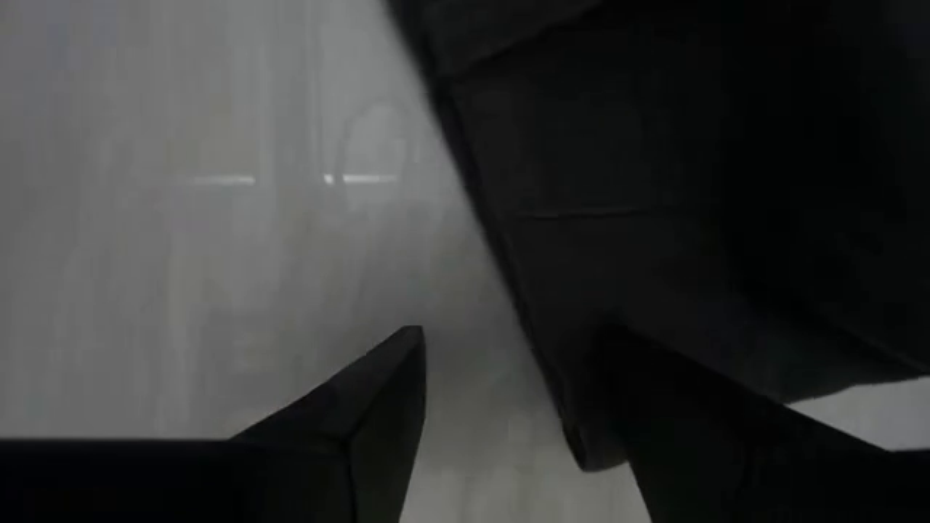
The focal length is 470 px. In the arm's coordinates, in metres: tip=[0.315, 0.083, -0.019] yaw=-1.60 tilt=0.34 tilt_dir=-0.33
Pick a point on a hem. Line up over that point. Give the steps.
Hem: at (581, 392)
Going straight down, the gripper lands at: (513, 344)
Error right in the picture: about 0.014 m
Error up in the picture: about -0.010 m
Picture right, in the arm's axes = (cos(yaw), sin(yaw)) = (cos(-1.60), sin(-1.60)) = (-0.029, -1.000)
Picture up, in the arm's axes = (-sin(yaw), cos(yaw)) = (1.000, -0.029)
Move = error right * picture right + error up * picture up = 0.014 * (-0.029, -1.000) + (-0.010) * (1.000, -0.029) = (-0.010, -0.014) m
Target = tip + move = (0.315, 0.083) + (-0.010, -0.014) = (0.305, 0.069) m
Distance to move = sqrt((-0.010)^2 + (-0.014)^2) = 0.017 m
Lined up before moving (within 0.02 m)? 0.017 < 0.02, so yes
